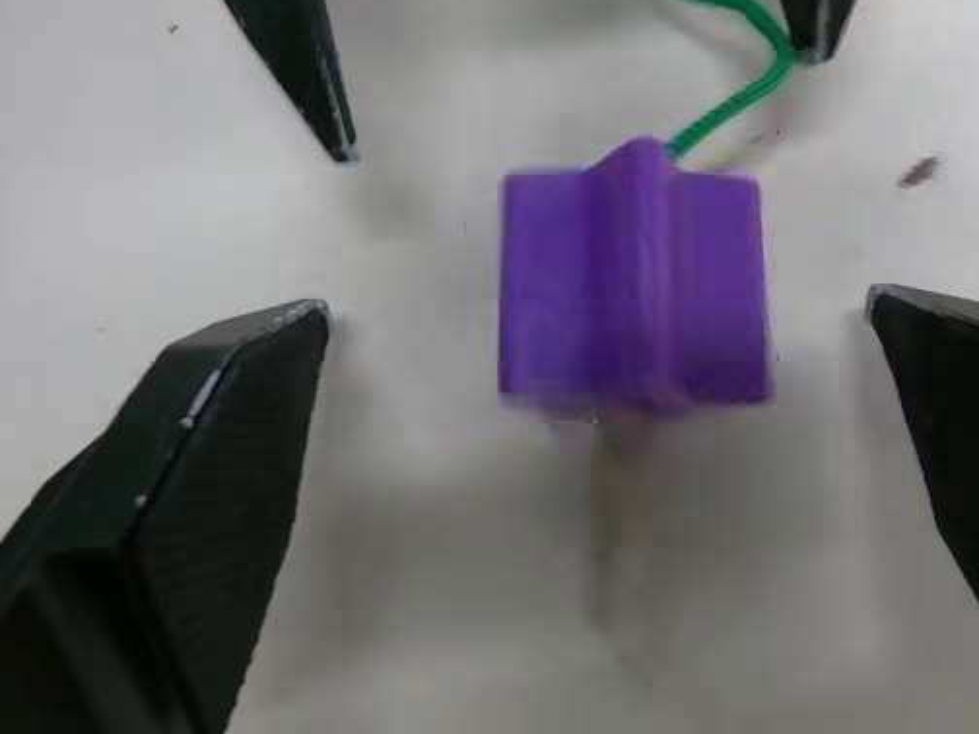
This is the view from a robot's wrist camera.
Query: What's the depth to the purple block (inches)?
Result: 3.3 inches
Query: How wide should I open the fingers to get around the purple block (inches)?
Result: 1.2 inches
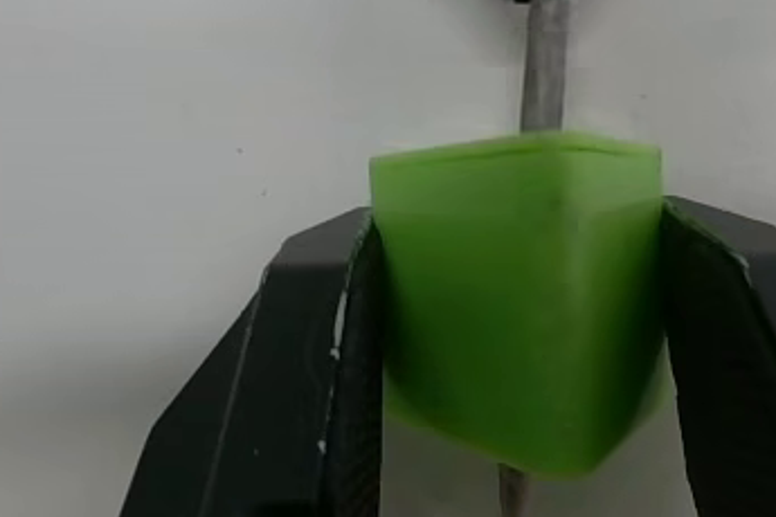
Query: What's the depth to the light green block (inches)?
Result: 3.2 inches
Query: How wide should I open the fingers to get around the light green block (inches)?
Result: 1.1 inches
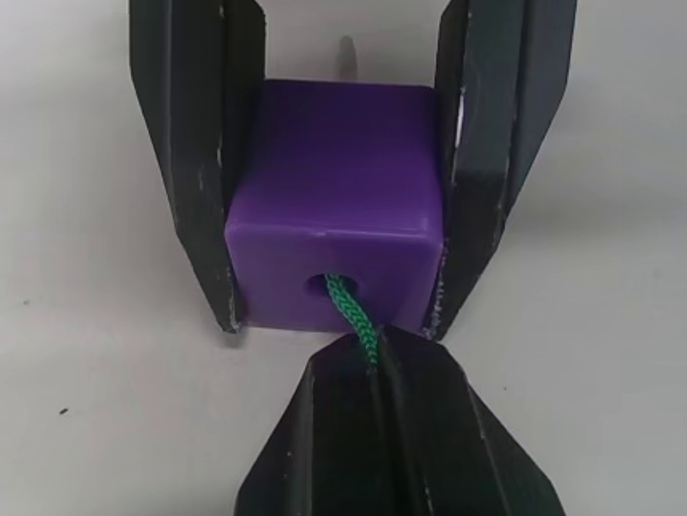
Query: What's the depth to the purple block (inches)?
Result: 3.5 inches
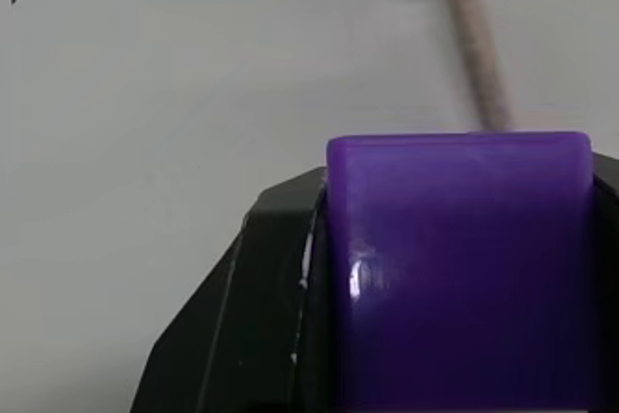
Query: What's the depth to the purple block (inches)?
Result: 3.0 inches
